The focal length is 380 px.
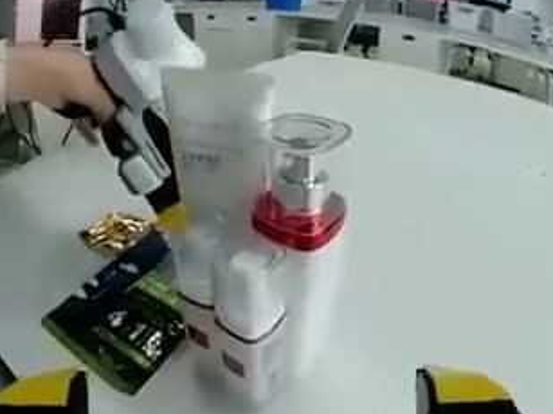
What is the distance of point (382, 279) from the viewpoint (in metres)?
0.312

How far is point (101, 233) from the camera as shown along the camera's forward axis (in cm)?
35.8

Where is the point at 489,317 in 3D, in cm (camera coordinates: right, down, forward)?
(17.8, 9.1, 27.1)

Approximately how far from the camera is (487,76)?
3.786 meters

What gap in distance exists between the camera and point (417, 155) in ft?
1.703

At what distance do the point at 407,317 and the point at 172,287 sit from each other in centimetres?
19.0

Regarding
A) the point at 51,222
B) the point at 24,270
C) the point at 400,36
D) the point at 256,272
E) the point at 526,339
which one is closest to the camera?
the point at 256,272

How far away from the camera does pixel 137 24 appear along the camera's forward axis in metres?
0.242

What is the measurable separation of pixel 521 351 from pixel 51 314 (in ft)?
1.243

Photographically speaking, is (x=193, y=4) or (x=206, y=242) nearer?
(x=206, y=242)

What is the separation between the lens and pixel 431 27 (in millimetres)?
2364

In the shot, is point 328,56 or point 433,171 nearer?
point 433,171

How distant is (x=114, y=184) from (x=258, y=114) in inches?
13.26

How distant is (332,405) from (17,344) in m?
0.240

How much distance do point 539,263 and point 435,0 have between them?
13.871 feet

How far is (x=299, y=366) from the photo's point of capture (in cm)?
21.8

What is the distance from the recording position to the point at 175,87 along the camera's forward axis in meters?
0.171

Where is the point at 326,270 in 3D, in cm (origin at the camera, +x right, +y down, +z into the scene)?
(2.5, 3.1, 18.2)

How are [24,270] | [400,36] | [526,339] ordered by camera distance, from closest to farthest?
1. [526,339]
2. [24,270]
3. [400,36]

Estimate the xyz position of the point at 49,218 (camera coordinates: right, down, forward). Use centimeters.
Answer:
(-25.7, 1.4, 37.7)

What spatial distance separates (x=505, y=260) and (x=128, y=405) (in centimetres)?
35.5

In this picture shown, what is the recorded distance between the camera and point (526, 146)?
578mm

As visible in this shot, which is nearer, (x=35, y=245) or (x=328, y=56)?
(x=35, y=245)
